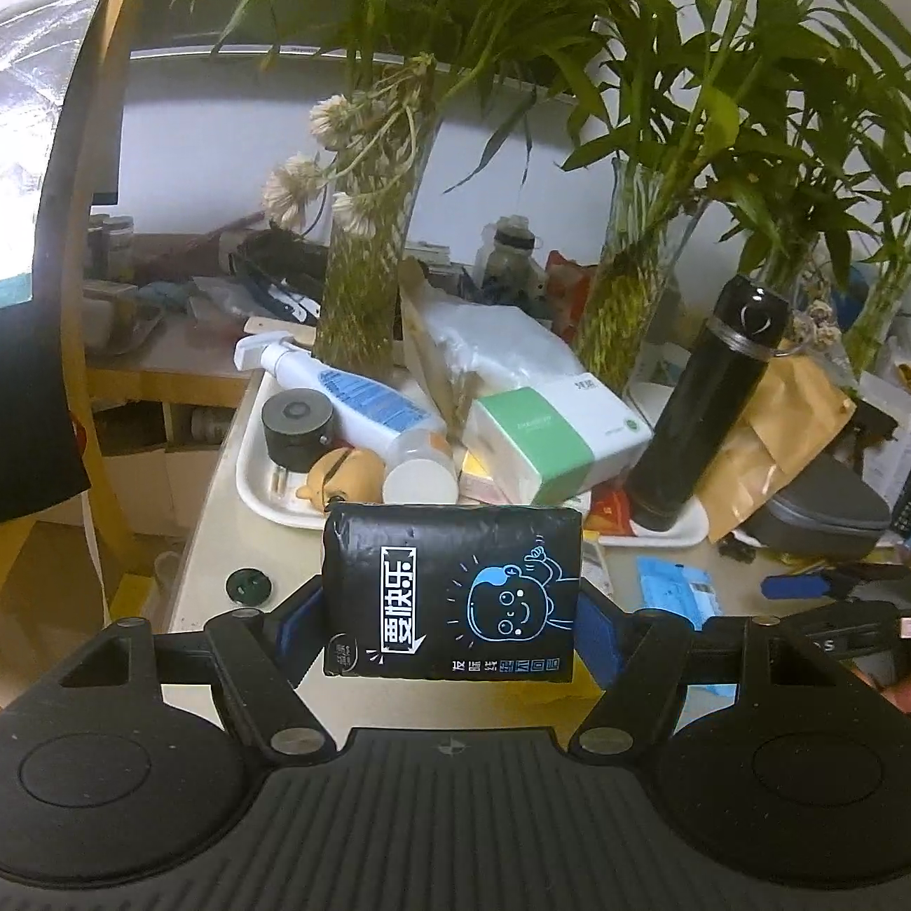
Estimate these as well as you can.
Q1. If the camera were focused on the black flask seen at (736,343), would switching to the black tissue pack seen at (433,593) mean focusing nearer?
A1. yes

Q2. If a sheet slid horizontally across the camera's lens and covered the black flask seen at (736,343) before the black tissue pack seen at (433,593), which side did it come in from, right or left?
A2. right

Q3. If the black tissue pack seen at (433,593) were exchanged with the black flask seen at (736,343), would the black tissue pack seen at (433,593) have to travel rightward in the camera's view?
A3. yes

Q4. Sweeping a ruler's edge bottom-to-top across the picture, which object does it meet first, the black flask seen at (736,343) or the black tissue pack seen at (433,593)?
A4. the black tissue pack

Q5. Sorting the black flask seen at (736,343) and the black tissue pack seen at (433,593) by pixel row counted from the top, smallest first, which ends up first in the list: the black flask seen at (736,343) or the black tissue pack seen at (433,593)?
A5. the black flask

